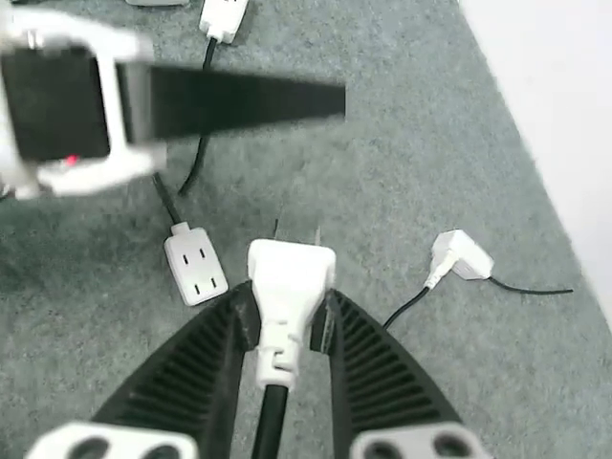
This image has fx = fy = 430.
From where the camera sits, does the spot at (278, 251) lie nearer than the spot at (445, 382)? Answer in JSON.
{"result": true}
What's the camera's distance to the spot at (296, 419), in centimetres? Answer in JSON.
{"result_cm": 32.6}
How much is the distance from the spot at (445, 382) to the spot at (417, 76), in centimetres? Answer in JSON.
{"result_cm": 29.0}
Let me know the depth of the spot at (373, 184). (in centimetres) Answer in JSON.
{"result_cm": 38.7}
